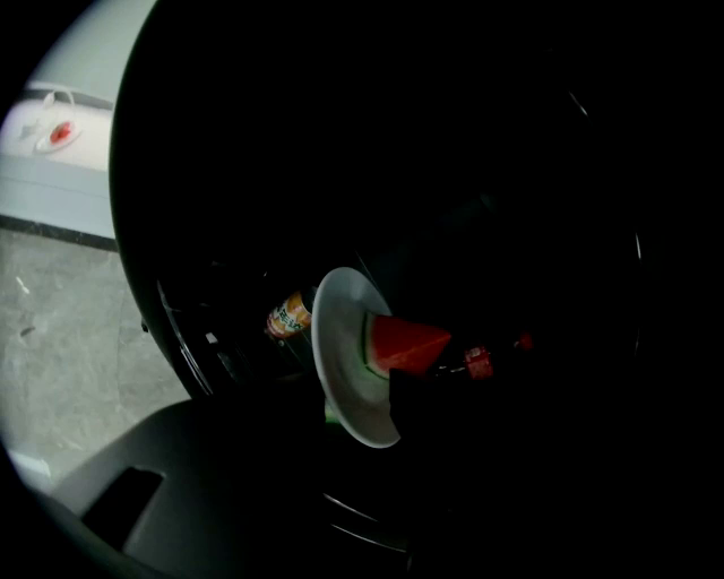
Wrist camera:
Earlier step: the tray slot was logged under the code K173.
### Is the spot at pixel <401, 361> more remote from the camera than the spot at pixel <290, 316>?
nope

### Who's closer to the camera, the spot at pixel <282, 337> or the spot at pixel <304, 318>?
spot at pixel <304, 318>

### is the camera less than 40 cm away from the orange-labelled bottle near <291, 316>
yep

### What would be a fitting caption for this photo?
A watermelon wedge and a white plate stand out against a dark scene.

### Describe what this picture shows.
In a mostly black view, a tilted white plate and a red watermelon wedge sit between an orange-labelled bottle and a dark bottle with a red label, with a grey floor and a white surface visible at the left.

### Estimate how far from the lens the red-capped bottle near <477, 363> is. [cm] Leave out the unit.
18.0

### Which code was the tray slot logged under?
The tray slot was logged under the code K173.

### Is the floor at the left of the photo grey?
Yes, the floor there is grey.

